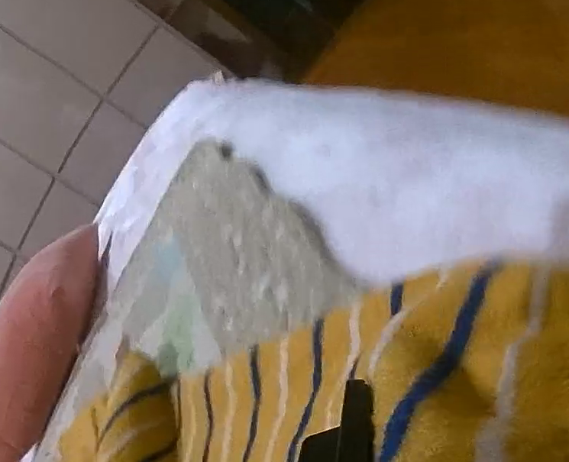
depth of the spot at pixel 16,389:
0.62 metres
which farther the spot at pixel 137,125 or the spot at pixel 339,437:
the spot at pixel 137,125
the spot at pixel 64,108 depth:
1.96 metres
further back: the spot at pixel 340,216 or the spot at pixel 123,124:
the spot at pixel 123,124
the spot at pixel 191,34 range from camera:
2.54 metres
